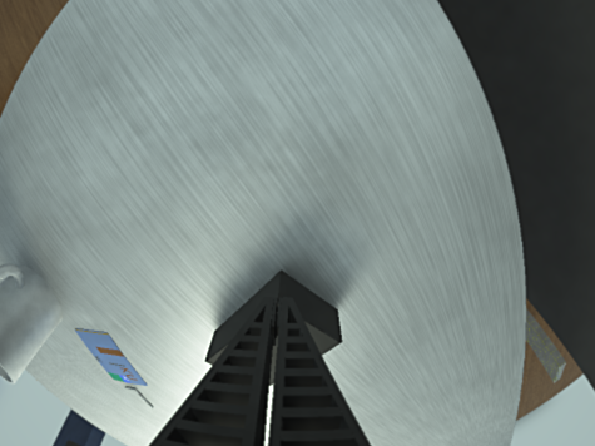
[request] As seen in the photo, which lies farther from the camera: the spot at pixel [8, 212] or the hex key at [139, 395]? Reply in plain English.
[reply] The hex key at [139, 395] is deeper.
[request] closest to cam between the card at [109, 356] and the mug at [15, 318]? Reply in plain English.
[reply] the mug
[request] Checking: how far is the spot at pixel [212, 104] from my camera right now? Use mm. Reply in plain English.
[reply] Approximately 123 mm.
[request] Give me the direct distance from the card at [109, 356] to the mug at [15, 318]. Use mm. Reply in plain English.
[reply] I'd say 108 mm.
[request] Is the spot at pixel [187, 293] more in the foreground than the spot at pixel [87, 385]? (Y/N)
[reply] Y.
